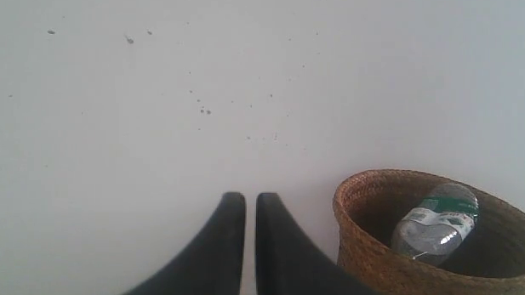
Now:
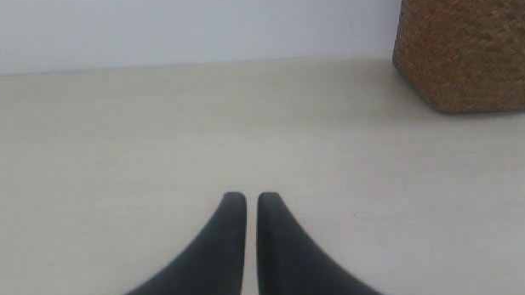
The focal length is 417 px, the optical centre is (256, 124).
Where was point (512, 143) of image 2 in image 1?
out of view
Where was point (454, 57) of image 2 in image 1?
out of view
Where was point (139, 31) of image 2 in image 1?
[79, 275]
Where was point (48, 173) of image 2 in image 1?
out of view
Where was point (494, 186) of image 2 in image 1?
out of view
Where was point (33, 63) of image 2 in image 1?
out of view
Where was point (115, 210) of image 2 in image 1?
out of view
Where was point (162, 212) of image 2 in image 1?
out of view
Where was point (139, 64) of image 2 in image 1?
out of view
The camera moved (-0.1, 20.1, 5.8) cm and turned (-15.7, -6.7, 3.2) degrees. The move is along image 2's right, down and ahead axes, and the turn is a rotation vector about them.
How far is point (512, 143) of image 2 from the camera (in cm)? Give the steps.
Same point in image 1: out of view, so can't triangulate
Depth ≈ 46.3 cm
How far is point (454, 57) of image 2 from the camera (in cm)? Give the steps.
Same point in image 1: out of view, so can't triangulate
Depth ≈ 48.2 cm
